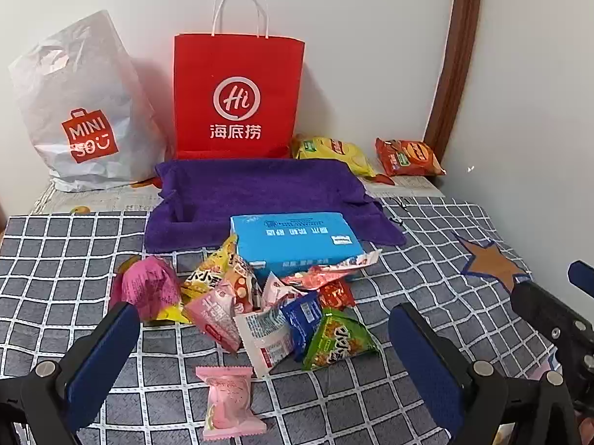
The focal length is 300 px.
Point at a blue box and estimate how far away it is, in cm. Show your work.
Location: (294, 241)
Edge pixels: (236, 247), (360, 242)
Size in pixels = sqrt((360 - 236)^2 + (247 - 242)^2) = 124 px
Actual size: about 15.4 cm
Depth = focal length * actual size / size in pixels = 300 * 15.4 / 124 = 37.3 cm
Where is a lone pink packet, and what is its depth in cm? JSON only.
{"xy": [231, 402], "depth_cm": 21.9}
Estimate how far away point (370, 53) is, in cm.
60.8
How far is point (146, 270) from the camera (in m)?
0.283
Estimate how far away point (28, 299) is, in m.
0.284
